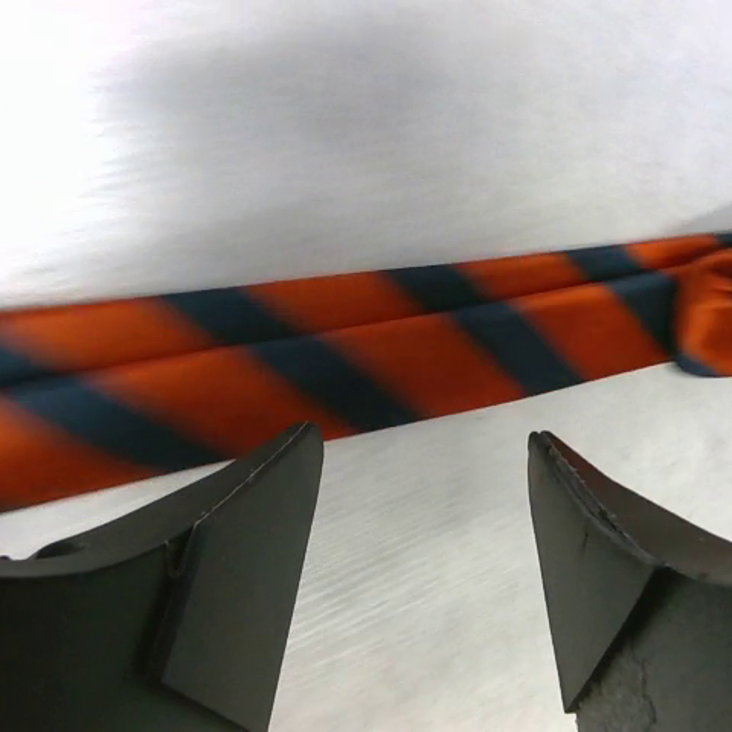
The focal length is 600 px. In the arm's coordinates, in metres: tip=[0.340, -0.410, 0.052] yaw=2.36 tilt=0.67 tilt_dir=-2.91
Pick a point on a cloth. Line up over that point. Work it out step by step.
Cloth: pixel (84, 397)
Spot straight below the gripper: (389, 403)
Offset right in the image ~ -0.076 m
Offset up in the image ~ 0.013 m
Image right, in the arm's axes = (cos(yaw), sin(yaw)) = (cos(2.36), sin(2.36)) = (-0.710, 0.704)
Image up, in the arm's axes = (-sin(yaw), cos(yaw)) = (-0.704, -0.710)
Move = offset right * image right + offset up * image up = -0.076 * (-0.710, 0.704) + 0.013 * (-0.704, -0.710) = (0.045, -0.063) m
Target = tip + move = (0.340, -0.410) + (0.045, -0.063) = (0.385, -0.473) m
Distance to move = sqrt(0.045**2 + (-0.063)**2) = 0.077 m
Lined up to begin with (within 0.02 m)? 0.077 >= 0.02, so no
